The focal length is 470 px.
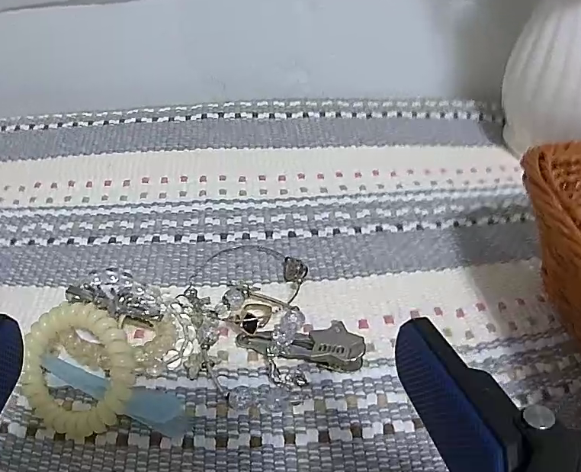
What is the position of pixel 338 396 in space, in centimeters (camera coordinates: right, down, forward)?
(2.1, 6.6, 18.6)

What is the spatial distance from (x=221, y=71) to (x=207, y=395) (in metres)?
0.270

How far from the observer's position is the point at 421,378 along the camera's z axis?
105 mm

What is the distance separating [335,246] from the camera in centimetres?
26.1

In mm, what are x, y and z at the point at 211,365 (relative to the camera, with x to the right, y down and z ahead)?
(-32, 56, 195)

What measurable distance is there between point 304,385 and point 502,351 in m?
0.096

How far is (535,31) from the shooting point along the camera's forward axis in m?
0.283

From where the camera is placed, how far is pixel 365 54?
0.367m

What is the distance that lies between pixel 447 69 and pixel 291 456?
341mm

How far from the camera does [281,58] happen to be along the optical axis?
363 mm

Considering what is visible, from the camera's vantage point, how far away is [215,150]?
12.73 inches

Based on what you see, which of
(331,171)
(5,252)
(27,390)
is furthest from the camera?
(331,171)

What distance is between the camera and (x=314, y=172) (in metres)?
0.313

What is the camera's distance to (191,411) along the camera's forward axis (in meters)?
0.177

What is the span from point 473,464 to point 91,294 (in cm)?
17.7

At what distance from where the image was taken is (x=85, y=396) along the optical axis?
0.579 feet

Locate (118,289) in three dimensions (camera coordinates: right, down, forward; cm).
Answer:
(-8.4, 2.8, 22.1)

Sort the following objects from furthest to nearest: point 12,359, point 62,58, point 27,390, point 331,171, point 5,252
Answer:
point 62,58 > point 331,171 > point 5,252 > point 27,390 > point 12,359

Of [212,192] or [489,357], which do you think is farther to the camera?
[212,192]

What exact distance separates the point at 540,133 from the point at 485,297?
15.9cm

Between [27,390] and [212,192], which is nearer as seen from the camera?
[27,390]

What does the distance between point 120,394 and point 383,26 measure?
331 millimetres

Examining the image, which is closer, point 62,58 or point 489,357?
point 489,357
